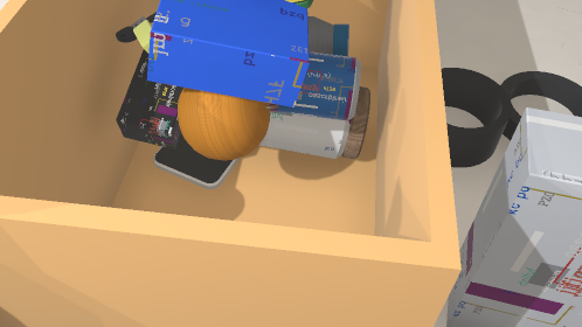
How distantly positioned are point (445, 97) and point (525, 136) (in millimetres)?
280

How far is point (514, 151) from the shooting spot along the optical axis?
30.5 centimetres

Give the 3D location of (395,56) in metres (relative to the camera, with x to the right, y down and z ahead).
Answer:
(0.084, -0.086, 0.417)

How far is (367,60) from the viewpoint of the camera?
59.8 centimetres

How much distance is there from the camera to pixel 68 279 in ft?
0.85

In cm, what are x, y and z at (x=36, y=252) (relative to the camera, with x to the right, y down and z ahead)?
(-11.5, 4.0, 24.2)

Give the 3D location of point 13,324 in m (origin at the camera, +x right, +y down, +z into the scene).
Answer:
(-0.164, 0.094, 0.320)

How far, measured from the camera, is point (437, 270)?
20.9 centimetres

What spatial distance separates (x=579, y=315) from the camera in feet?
1.16

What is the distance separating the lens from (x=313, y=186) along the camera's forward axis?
50.0 centimetres

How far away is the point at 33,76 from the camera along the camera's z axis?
1.106 ft

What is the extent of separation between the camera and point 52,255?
24.2 cm

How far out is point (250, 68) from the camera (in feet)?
1.09
